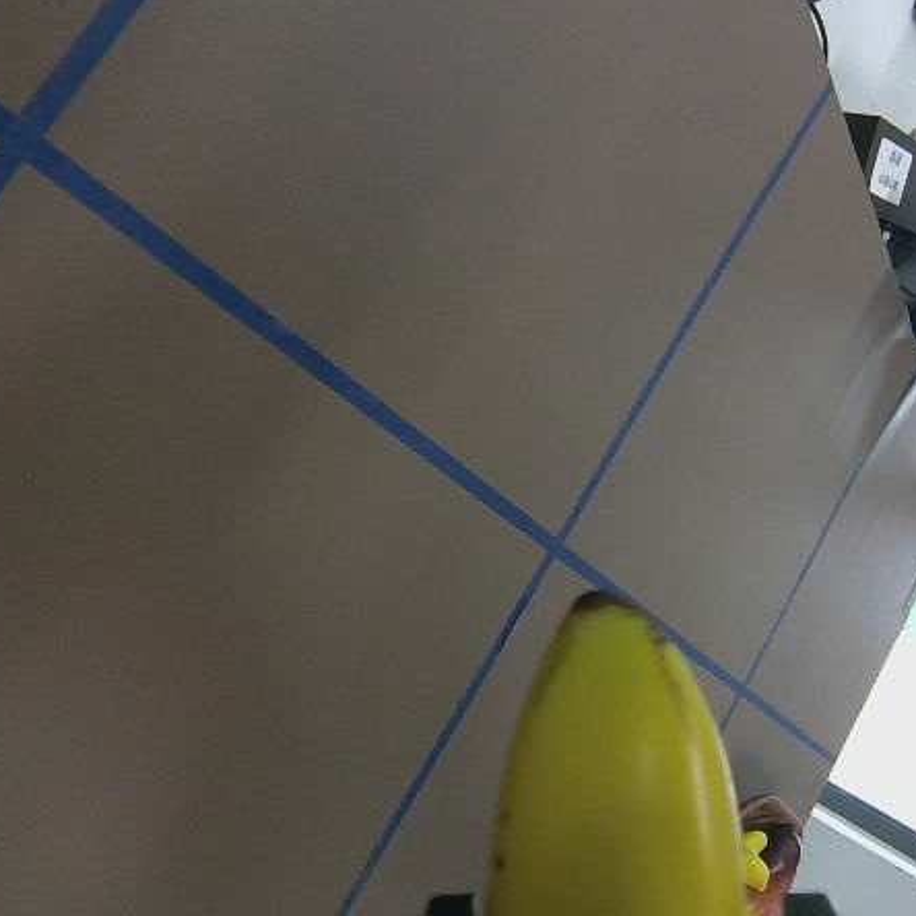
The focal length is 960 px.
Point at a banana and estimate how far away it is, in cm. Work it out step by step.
Location: (617, 818)
Endpoints: (510, 754), (723, 754)
Size in pixels = 723 - 510 = 213 px
Actual size ≈ 3.1 cm
Depth = focal length * actual size / size in pixels = 960 * 3.1 / 213 = 14.0 cm
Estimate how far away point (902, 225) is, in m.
0.97
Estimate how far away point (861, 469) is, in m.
0.99
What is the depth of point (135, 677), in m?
0.42
